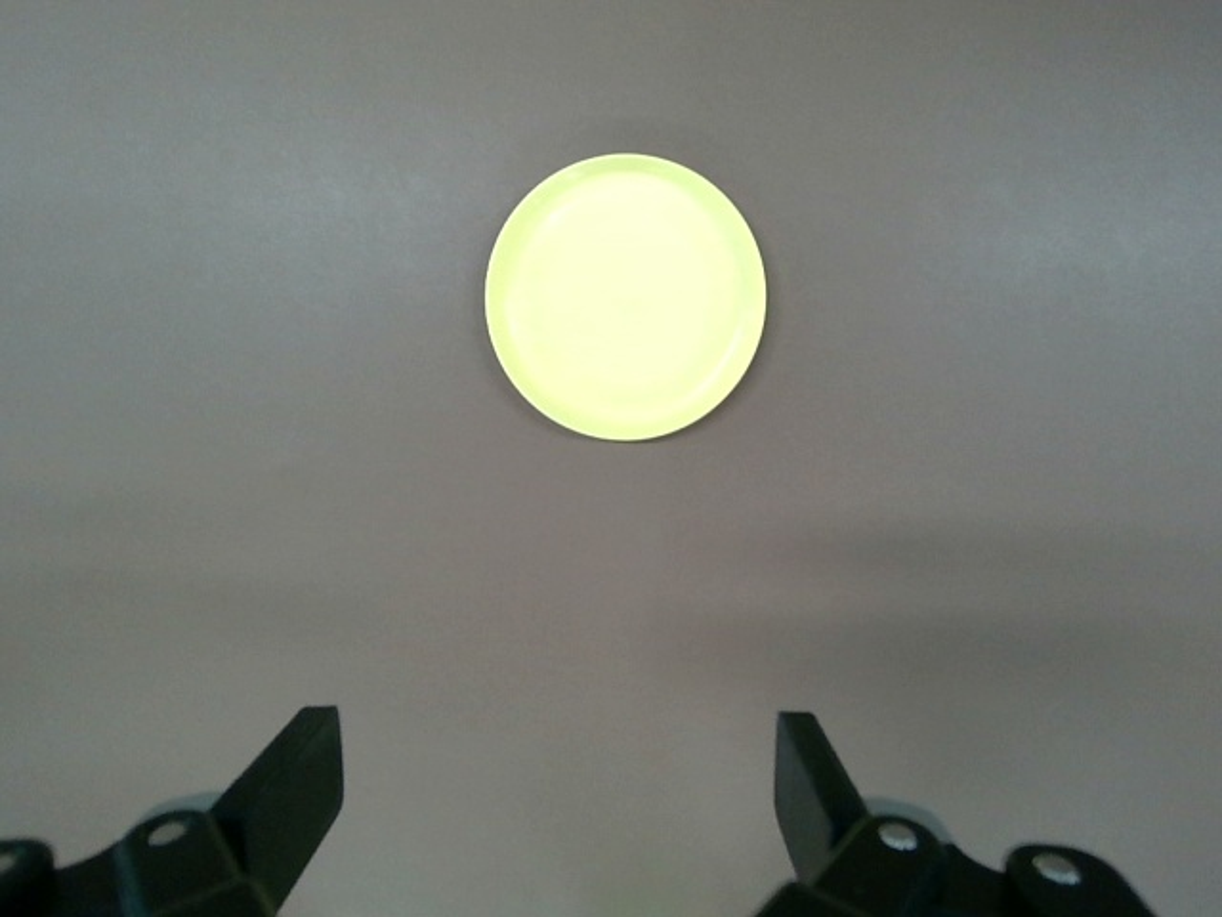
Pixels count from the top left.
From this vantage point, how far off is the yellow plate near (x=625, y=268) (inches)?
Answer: Roughly 19.4 inches.
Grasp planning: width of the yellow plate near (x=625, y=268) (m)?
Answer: About 0.184 metres, judging by the image.
